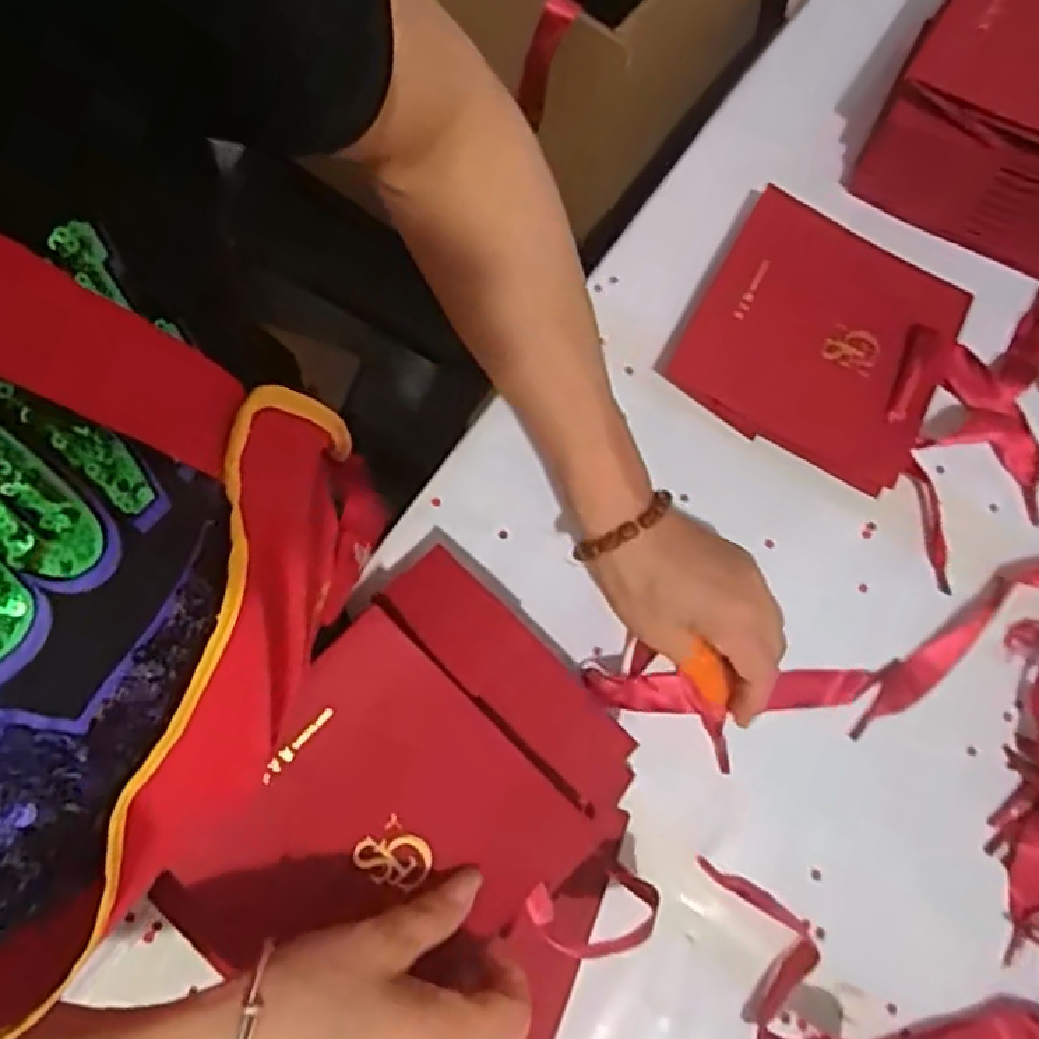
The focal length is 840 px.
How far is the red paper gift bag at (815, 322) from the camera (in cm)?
47.8
